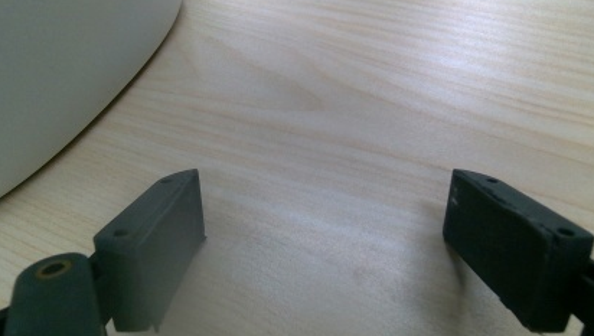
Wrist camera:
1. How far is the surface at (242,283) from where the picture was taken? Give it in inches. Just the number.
4.0
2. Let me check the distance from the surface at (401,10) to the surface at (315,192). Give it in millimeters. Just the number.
114
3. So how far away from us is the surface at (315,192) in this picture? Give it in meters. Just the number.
0.115
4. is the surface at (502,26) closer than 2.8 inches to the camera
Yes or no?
No.
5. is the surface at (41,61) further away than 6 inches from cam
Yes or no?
No.
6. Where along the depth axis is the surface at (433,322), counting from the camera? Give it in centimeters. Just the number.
9.5
